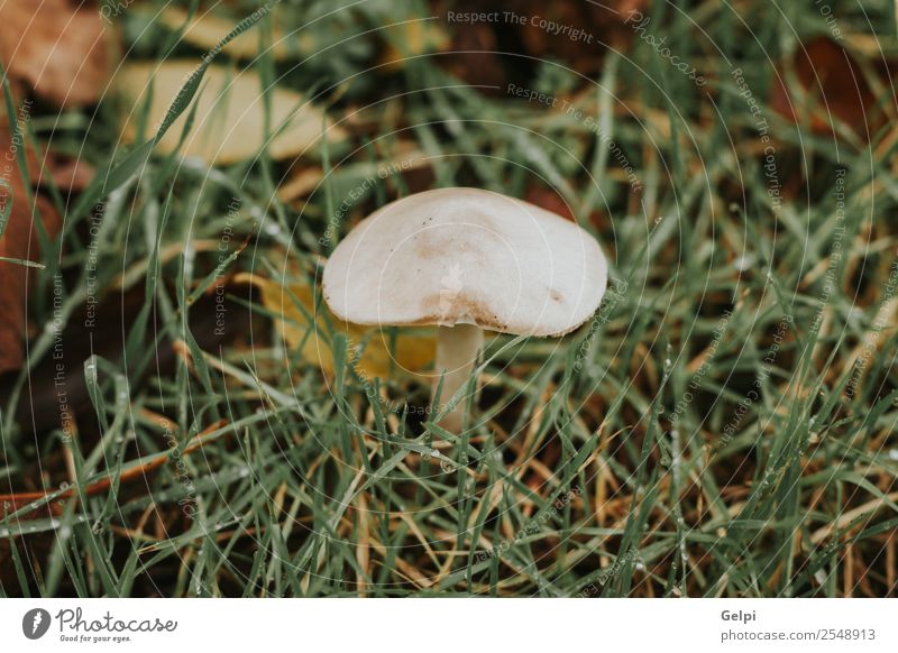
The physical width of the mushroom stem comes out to 1 centimetre.
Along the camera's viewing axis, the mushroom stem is 31 centimetres out.
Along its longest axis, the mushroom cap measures 7 centimetres.
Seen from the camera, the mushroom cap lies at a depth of 27 centimetres.
